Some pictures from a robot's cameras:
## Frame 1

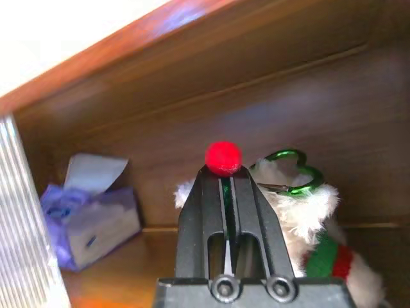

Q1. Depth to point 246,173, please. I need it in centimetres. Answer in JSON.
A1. {"value_cm": 9.1}

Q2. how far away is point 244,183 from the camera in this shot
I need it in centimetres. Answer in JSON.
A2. {"value_cm": 8.5}

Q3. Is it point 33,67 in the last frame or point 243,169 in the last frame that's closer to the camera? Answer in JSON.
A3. {"value": "point 243,169 in the last frame"}

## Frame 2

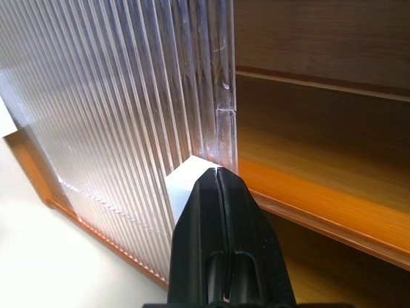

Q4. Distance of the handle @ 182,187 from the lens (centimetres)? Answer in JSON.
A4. {"value_cm": 11.9}

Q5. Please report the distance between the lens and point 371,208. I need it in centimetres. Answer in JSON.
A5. {"value_cm": 27.5}

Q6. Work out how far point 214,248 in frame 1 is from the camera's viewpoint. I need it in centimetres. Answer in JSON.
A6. {"value_cm": 6.9}

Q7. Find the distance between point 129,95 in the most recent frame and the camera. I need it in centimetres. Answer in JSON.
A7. {"value_cm": 15.2}

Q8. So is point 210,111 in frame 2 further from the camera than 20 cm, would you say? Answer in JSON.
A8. {"value": false}

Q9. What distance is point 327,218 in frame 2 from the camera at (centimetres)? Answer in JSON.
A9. {"value_cm": 28.2}

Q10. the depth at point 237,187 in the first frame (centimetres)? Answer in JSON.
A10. {"value_cm": 8.2}

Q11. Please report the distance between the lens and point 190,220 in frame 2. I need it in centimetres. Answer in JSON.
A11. {"value_cm": 7.8}

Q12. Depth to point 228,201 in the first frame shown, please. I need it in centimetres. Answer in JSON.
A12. {"value_cm": 8.2}

